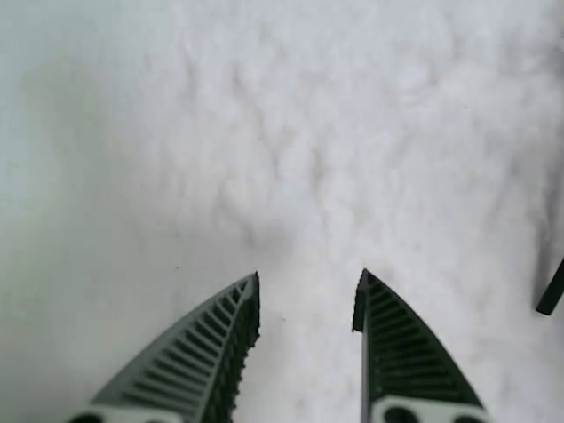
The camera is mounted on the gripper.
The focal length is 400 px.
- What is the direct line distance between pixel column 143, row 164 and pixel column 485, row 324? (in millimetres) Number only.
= 141
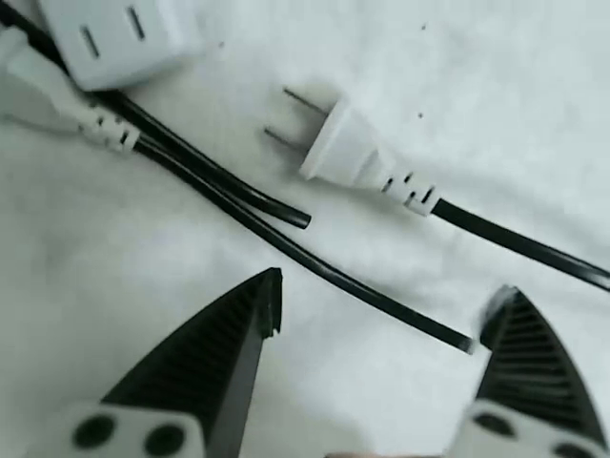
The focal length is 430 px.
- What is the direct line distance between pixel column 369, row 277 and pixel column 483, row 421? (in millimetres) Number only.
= 79
